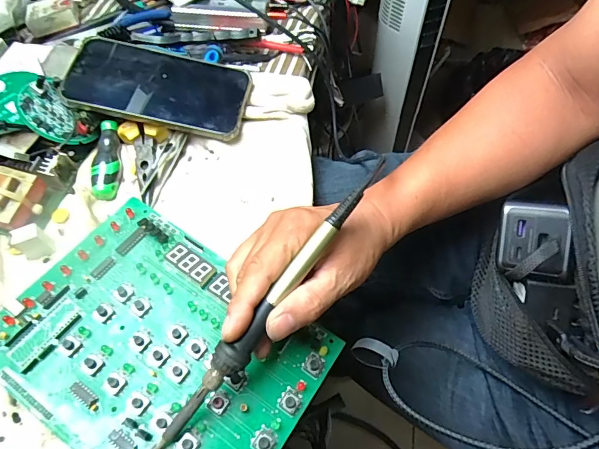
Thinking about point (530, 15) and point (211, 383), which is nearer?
point (211, 383)

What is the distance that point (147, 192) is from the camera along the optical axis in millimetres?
366

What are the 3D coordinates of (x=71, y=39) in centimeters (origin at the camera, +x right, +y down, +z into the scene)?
(-24.9, -20.3, 45.3)

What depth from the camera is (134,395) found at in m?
0.279

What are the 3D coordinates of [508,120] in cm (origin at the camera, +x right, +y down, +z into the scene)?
(17.0, -8.4, 33.5)

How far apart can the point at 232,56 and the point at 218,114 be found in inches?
4.11

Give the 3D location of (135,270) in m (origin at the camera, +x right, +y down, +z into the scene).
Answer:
(-0.129, 0.036, 0.324)

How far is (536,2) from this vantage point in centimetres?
131.1

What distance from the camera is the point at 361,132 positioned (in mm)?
1095

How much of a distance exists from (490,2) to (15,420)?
1.556 m

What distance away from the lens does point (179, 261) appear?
1.059 feet

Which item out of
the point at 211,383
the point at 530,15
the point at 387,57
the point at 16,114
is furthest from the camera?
the point at 530,15

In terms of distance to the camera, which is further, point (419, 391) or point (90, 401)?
point (419, 391)

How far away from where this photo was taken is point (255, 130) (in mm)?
394

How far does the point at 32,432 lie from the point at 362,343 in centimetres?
24.0

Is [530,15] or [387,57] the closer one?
[387,57]

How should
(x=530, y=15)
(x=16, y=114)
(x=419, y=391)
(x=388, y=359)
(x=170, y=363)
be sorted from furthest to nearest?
1. (x=530, y=15)
2. (x=419, y=391)
3. (x=16, y=114)
4. (x=388, y=359)
5. (x=170, y=363)

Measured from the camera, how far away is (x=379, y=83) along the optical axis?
83.7 centimetres

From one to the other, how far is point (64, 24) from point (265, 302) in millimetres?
428

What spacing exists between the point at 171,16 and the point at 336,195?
0.276 meters

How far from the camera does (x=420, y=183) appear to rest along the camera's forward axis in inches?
13.06

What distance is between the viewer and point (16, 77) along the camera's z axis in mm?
378

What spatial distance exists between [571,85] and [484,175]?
0.313ft
